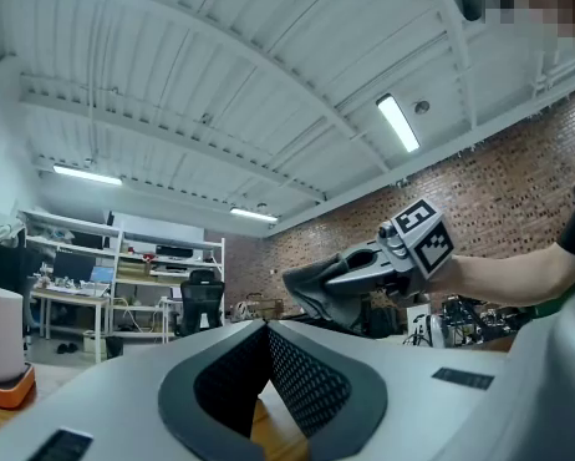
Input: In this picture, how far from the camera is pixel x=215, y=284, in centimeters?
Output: 201.1 cm
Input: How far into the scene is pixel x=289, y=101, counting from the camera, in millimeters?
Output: 1970 mm
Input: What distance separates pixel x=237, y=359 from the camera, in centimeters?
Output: 7.9 cm
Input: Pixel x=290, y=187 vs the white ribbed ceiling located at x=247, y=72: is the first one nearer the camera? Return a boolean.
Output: false
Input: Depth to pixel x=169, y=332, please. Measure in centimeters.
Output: 243.6 cm
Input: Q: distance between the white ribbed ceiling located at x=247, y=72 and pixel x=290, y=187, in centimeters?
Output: 226.1 cm
